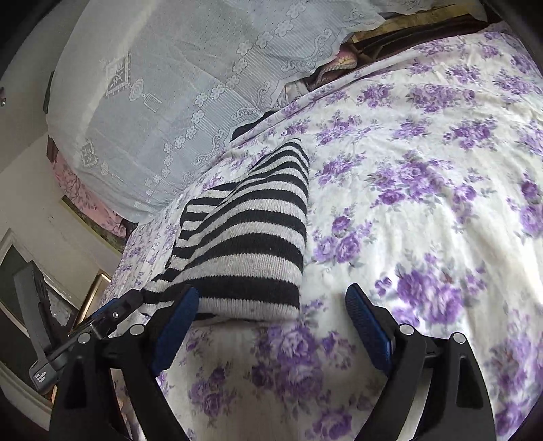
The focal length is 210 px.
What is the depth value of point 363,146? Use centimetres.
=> roughly 20.7 centimetres
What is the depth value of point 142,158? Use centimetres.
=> roughly 69.6 centimetres
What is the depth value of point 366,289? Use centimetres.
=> roughly 10.6 centimetres
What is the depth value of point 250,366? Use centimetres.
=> roughly 11.8 centimetres
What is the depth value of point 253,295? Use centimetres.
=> roughly 12.0 centimetres
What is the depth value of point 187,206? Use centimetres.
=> roughly 28.9 centimetres
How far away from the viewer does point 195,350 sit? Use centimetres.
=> roughly 16.1 centimetres
